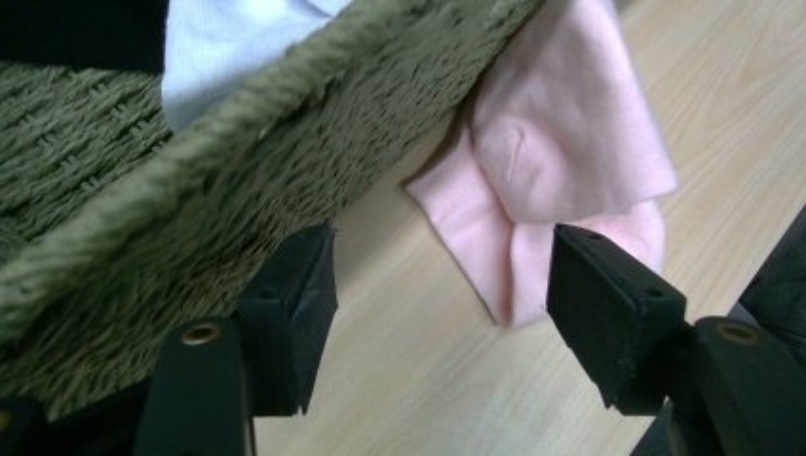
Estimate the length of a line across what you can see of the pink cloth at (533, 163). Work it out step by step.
True size ≈ 9.3 cm
Edges: (422, 207), (653, 118)
Apparent size = √((653 − 422)² + (207 − 118)²) = 248 px
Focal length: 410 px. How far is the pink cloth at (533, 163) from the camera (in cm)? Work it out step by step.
Distance = focal length × true size / apparent size = 410 × 9.3 / 248 = 15.4 cm
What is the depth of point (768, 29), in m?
0.245
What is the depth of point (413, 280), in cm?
18.1
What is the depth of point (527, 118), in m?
0.170
